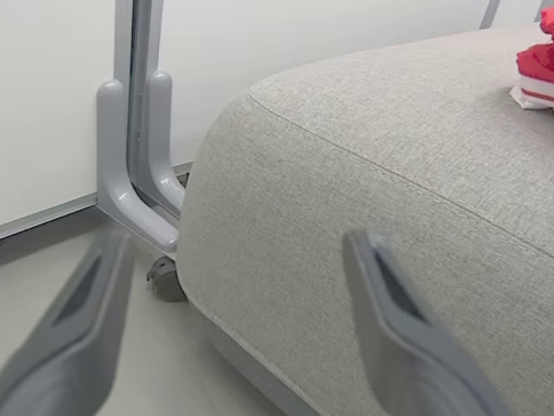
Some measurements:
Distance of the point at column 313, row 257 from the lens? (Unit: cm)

approx. 43.3 cm

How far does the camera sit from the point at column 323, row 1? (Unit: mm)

approx. 960 mm

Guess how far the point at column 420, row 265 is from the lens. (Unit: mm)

approx. 377 mm

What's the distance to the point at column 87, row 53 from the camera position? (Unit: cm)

approx. 66.1 cm

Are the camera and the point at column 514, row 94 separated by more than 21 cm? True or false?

true

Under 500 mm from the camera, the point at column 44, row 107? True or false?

false

